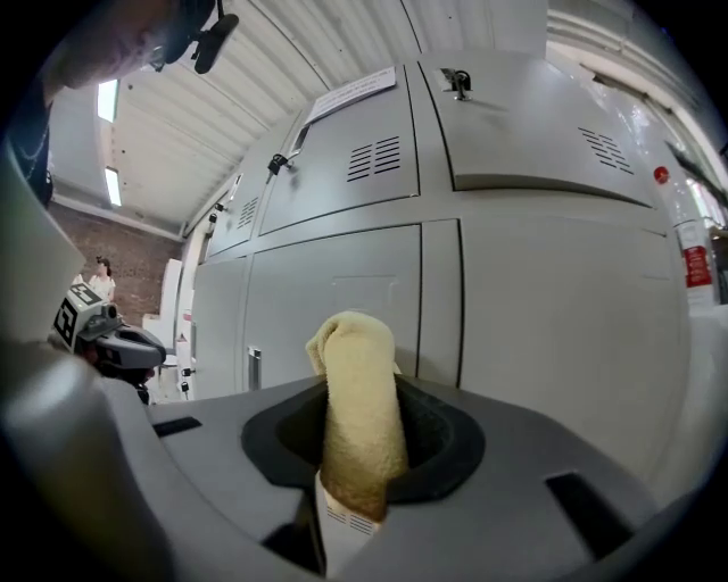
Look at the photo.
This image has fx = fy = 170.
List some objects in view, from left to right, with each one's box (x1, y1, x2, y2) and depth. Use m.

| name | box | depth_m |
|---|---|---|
| gray metal locker | [192, 258, 248, 399] | 0.300 |
| gray metal locker | [207, 115, 297, 256] | 0.334 |
| gray metal locker | [243, 225, 421, 388] | 0.197 |
| gray metal locker | [262, 66, 419, 233] | 0.190 |

